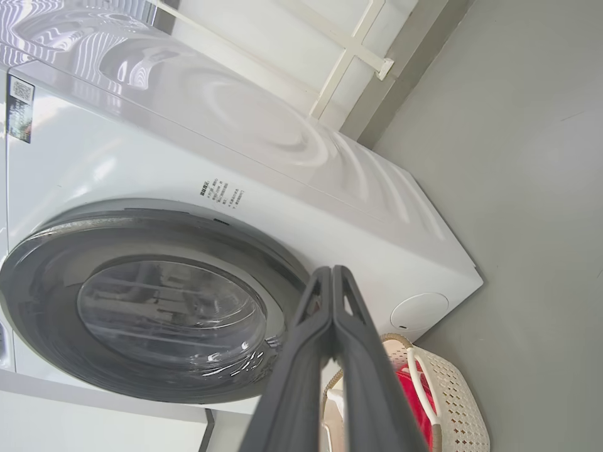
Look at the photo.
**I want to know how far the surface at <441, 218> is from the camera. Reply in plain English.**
The camera's distance to the surface at <441, 218> comes out to 65.6 cm.

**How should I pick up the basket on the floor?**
Lift it by its handle and keep it level so nothing inside spills out.

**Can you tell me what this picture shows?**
A tilted view of a white front-loading washing machine on a grey floor, with a light-coloured basket holding something red beside it and a dark gripper in the foreground.

